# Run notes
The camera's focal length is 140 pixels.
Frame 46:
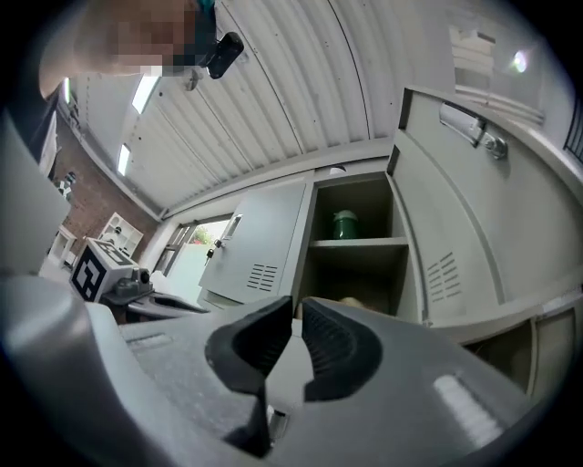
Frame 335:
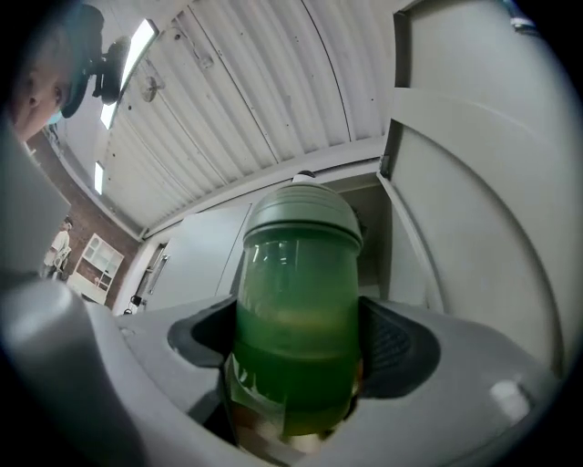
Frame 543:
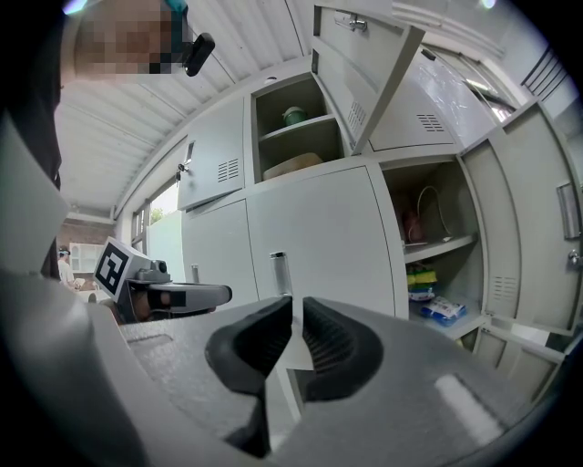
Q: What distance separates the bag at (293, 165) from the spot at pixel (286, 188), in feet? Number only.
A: 0.2
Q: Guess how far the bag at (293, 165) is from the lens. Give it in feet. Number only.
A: 1.0
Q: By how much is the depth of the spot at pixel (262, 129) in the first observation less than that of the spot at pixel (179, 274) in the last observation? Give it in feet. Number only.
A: 0.7
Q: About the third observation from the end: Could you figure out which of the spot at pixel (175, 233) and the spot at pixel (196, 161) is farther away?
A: spot at pixel (175, 233)
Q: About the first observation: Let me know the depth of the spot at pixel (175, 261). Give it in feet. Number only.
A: 7.4
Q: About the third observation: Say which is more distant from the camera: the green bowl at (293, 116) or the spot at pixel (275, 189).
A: green bowl at (293, 116)
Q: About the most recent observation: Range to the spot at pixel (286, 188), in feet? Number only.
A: 1.0
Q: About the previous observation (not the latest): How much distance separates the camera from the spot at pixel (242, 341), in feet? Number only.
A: 0.2
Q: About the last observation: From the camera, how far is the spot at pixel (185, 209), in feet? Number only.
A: 1.3
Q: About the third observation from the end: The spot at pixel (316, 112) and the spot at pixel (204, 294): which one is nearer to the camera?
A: spot at pixel (204, 294)
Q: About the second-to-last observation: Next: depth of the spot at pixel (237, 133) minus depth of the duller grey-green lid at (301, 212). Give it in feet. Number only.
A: 3.5
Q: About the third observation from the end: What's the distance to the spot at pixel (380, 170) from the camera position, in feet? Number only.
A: 1.3
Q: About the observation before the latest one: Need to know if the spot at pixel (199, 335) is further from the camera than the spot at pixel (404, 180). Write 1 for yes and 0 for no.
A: 0
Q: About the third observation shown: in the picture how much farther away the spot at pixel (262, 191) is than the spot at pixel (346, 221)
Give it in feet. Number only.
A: 0.2
